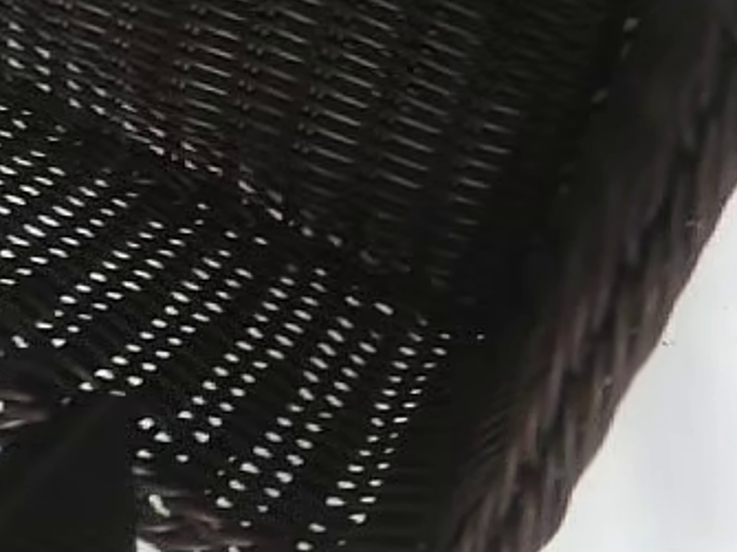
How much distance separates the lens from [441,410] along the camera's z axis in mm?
303

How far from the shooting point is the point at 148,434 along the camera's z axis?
0.897 ft

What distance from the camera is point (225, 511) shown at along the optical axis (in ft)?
0.85

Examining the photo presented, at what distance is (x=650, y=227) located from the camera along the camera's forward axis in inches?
7.86

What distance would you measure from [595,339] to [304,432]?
0.10 metres

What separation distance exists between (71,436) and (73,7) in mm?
279

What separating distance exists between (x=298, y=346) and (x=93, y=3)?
132 mm

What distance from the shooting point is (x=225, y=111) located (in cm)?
34.8

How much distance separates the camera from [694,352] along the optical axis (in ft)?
1.05

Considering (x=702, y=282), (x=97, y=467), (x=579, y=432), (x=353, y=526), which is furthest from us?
(x=702, y=282)

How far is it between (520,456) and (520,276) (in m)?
0.12

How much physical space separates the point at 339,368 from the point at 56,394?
75 mm

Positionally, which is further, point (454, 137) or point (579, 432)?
point (454, 137)

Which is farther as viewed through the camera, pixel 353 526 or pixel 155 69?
pixel 155 69

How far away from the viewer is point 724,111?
19.1 cm

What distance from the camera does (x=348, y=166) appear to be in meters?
0.34

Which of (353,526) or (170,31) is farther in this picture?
(170,31)

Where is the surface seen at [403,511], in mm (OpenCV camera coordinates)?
(8, 53, 262)

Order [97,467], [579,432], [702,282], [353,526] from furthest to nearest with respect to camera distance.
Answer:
[702,282] > [353,526] > [579,432] > [97,467]

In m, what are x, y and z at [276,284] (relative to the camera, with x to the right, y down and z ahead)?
(-0.027, 0.002, 0.334)

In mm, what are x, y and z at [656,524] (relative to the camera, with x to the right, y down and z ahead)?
(85, 73, 335)

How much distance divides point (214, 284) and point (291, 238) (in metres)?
0.03

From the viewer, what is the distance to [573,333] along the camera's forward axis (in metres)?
0.21
